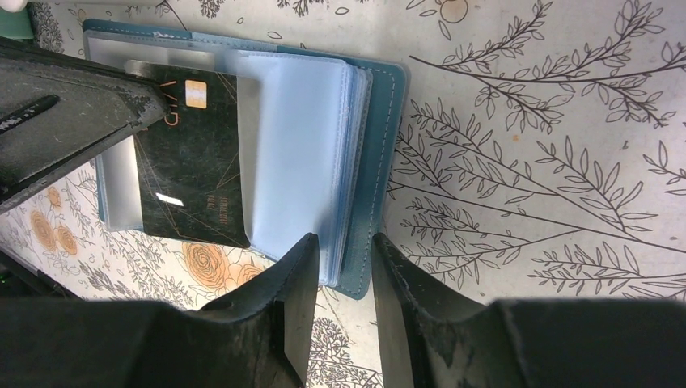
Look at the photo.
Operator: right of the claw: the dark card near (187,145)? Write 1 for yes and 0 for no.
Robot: 0
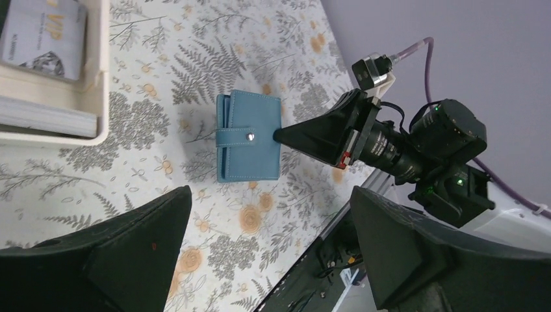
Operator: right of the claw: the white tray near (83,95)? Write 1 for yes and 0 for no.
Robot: 0
